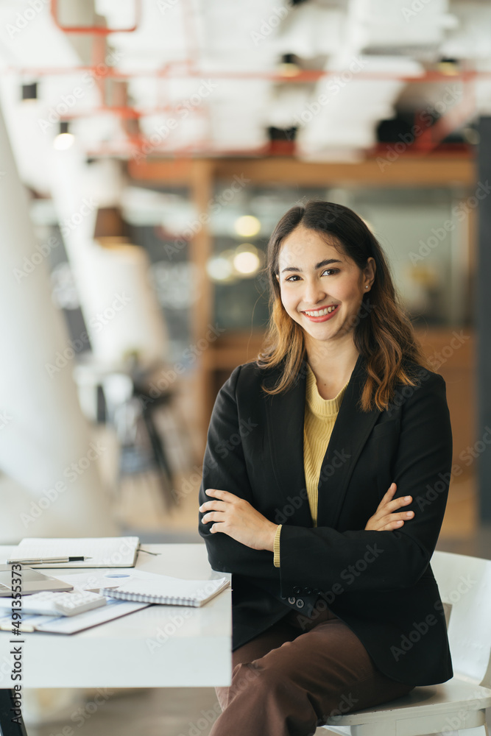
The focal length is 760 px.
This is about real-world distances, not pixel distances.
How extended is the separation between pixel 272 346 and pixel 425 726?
1.06 metres

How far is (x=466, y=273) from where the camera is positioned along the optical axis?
28.7 feet

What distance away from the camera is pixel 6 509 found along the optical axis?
9.16ft

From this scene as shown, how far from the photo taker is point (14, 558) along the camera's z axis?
1.86 m

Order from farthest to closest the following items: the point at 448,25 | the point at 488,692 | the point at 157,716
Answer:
the point at 448,25
the point at 157,716
the point at 488,692

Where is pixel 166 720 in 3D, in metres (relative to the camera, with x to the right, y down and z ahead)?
(-0.30, 1.34, 2.88)

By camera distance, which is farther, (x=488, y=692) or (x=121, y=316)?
(x=121, y=316)

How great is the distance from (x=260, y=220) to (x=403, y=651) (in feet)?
24.9

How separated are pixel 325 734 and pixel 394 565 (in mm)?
1045

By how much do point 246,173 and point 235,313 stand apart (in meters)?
1.58

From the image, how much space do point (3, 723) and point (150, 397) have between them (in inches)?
178

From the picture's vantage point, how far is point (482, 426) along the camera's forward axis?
5883 mm

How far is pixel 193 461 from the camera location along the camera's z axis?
28.3ft

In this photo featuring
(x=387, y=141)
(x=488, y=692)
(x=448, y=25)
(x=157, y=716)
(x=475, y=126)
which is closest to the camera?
(x=488, y=692)

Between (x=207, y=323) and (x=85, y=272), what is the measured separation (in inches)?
70.9

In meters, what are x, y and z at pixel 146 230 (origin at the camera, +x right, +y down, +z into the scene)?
(-1.40, -1.95, 10.79)

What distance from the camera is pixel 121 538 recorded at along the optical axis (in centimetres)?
210

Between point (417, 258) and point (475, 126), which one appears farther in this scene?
point (417, 258)

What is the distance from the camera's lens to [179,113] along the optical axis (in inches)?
265

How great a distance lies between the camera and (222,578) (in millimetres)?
1763

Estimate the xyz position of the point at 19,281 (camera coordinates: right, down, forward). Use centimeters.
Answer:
(-88, -34, 294)

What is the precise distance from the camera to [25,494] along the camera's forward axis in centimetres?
285

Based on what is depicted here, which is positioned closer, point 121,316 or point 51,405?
point 51,405
